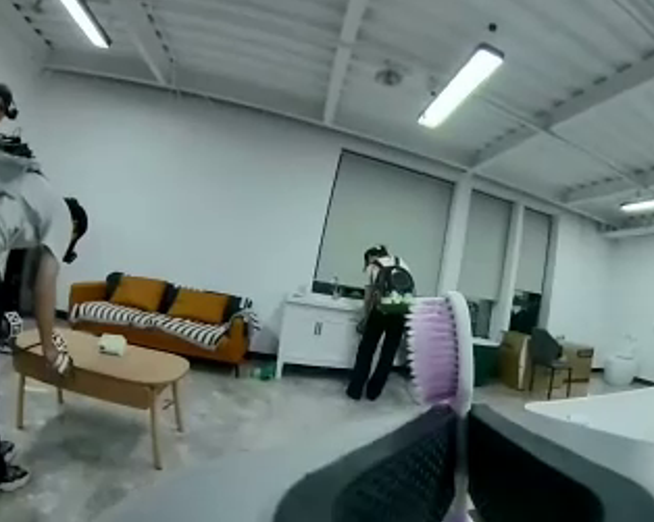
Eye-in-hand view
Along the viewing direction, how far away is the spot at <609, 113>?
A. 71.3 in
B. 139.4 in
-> A.
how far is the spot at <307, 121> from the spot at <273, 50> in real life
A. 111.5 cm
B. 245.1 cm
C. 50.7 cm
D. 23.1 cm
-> A.
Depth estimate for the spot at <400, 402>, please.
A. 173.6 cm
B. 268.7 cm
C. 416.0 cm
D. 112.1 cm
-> B.
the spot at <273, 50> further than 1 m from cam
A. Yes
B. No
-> A.
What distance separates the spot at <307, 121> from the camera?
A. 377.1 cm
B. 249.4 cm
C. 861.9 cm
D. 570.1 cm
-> A.
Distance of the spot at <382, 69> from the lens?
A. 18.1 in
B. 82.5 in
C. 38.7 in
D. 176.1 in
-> B.
